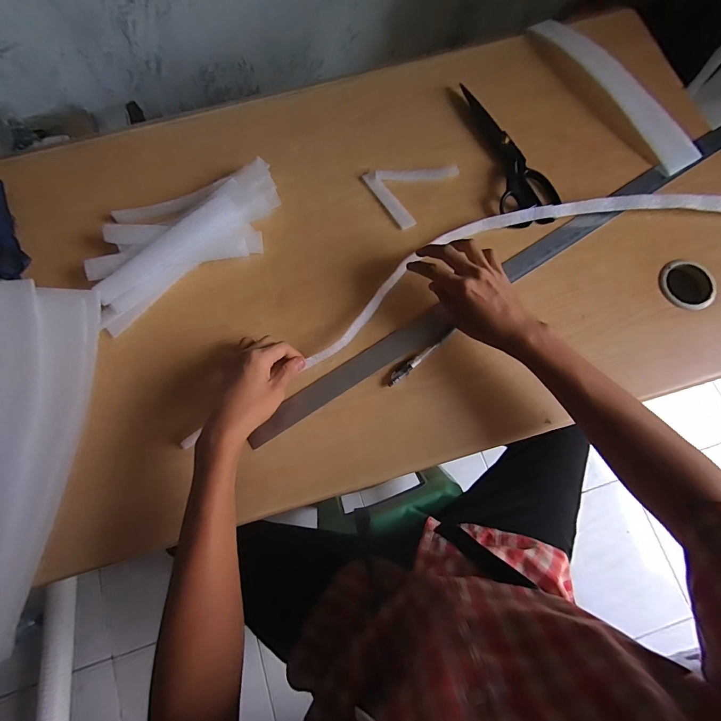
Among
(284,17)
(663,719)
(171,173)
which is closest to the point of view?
(663,719)

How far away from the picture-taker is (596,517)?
3.662ft

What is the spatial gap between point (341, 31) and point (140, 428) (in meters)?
1.166

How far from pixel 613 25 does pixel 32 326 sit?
0.922m

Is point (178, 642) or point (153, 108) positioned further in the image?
point (153, 108)

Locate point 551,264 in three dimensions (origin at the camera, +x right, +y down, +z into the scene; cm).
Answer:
(24.6, -12.4, 46.9)

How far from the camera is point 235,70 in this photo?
105.0cm

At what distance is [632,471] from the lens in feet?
1.134

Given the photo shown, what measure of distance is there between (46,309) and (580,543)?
1422mm

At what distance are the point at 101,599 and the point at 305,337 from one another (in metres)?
1.150

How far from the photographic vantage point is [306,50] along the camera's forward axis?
1032 millimetres

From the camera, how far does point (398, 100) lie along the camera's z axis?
21.71 inches

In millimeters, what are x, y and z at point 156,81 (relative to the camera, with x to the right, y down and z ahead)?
(-561, -769, 1002)

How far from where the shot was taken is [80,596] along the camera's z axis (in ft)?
3.342

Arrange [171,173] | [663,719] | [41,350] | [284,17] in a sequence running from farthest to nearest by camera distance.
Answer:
[284,17] → [171,173] → [41,350] → [663,719]

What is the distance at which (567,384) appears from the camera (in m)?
0.366

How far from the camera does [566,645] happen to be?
0.274 metres

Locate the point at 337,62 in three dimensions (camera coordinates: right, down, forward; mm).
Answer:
(-67, -881, 1075)

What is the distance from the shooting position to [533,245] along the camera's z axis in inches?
18.99

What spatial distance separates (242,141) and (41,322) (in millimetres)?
352

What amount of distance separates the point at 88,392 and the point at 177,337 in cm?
11.3

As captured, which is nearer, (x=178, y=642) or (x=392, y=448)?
(x=178, y=642)

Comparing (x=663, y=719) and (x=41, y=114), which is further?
(x=41, y=114)
